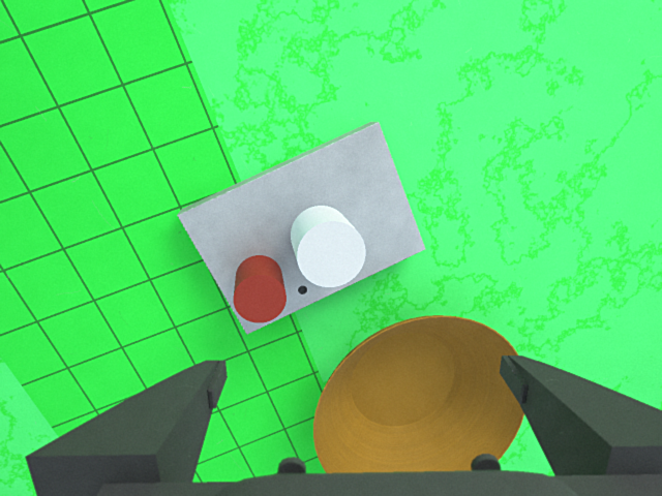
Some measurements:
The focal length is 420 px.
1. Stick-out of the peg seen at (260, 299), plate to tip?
around 3.7 cm
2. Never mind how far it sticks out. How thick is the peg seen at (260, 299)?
around 3.2 cm
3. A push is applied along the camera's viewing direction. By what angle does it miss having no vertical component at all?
around 70°
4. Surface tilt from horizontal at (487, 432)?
around 54°
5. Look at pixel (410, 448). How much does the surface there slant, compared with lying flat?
around 47°
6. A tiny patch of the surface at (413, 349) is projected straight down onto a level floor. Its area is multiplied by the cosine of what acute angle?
around 0°
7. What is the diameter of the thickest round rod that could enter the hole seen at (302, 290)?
around 0.7 cm
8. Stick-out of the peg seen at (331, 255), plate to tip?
around 4.5 cm
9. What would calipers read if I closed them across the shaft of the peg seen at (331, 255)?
around 4.1 cm
